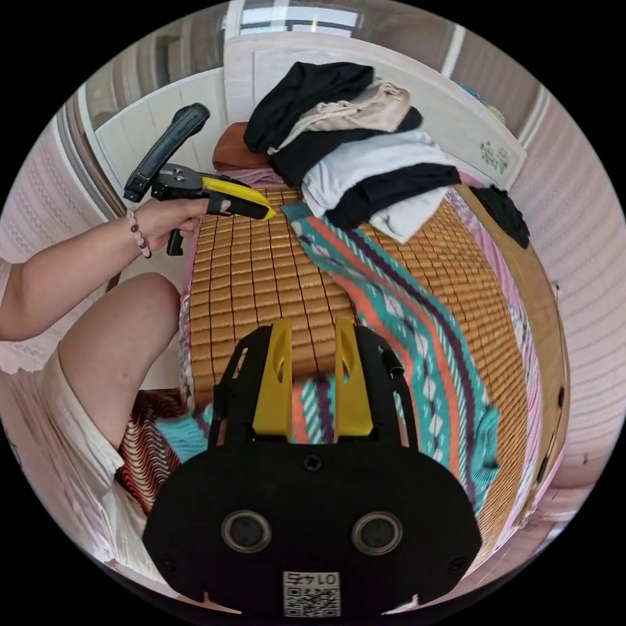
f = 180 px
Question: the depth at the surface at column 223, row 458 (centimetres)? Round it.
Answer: 4 centimetres

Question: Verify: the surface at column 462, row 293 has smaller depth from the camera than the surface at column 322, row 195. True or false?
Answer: false

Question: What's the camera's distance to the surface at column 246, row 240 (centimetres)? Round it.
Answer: 32 centimetres

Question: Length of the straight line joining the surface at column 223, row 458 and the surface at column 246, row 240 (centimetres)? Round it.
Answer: 36 centimetres

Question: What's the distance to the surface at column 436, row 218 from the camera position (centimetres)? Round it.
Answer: 43 centimetres

